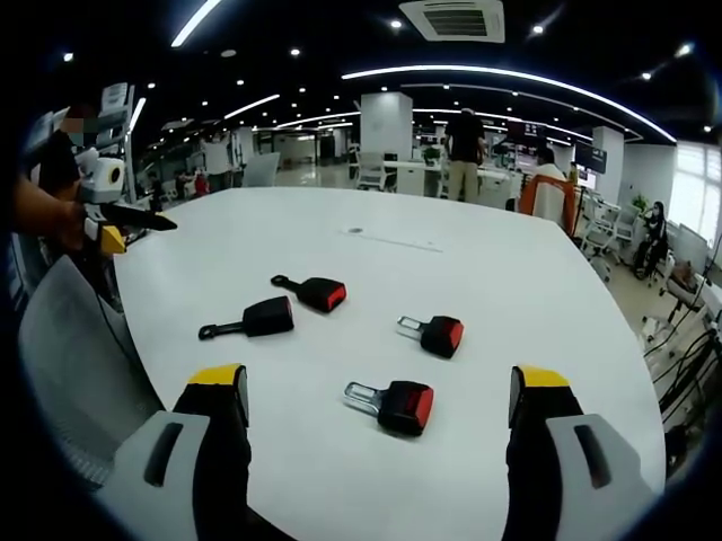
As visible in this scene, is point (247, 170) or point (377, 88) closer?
point (247, 170)

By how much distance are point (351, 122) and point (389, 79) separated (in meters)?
1.939

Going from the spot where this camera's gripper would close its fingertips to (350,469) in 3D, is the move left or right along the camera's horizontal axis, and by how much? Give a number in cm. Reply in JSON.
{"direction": "left", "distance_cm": 2.1}

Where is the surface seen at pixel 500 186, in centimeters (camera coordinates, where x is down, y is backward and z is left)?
(-112.3, -290.3, -186.8)

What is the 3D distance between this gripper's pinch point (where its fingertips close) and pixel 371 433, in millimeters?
128

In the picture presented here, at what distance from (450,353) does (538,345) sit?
0.523 ft

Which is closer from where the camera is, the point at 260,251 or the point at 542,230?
the point at 260,251

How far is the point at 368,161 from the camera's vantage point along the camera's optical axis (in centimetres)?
286.3

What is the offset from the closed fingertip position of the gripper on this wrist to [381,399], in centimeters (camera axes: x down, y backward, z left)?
(7.5, -9.0, -0.9)

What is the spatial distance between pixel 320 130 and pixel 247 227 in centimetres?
641.6

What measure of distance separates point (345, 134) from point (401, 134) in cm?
204.3

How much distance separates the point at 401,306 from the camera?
0.393m

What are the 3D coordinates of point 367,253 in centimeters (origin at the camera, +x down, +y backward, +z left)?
(-3.0, -58.1, 0.4)

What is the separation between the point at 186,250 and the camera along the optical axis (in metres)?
0.601

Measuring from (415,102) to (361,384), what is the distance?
262.58 inches

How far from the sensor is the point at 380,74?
12.832 feet

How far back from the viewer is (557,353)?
266mm

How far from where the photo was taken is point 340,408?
0.731 feet

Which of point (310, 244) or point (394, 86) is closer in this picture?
point (310, 244)

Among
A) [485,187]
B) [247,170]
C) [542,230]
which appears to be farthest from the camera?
[485,187]

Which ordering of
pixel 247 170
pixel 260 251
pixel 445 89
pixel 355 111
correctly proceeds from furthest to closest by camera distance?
pixel 355 111 → pixel 445 89 → pixel 247 170 → pixel 260 251

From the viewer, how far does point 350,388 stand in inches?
9.37

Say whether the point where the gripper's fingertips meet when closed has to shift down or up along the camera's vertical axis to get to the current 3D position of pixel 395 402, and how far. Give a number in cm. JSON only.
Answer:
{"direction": "down", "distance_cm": 7.0}

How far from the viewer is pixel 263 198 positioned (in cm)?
122.2

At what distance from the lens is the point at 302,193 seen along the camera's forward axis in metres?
1.300

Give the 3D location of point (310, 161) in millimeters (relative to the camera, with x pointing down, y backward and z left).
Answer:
(-2885, -6075, 1612)

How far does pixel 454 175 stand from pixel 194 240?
108.64 inches
